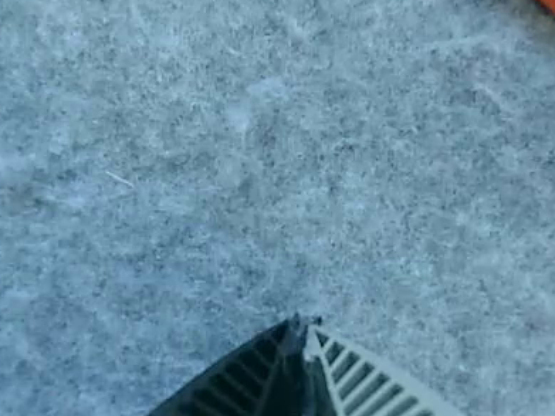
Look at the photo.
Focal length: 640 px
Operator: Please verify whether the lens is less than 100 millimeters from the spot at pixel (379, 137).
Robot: No.
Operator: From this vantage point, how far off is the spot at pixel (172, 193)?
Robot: Estimated at 135 millimeters.
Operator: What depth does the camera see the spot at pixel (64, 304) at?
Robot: I'd say 135 millimeters.
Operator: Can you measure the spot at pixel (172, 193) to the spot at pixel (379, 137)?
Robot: Looks like 44 millimeters.
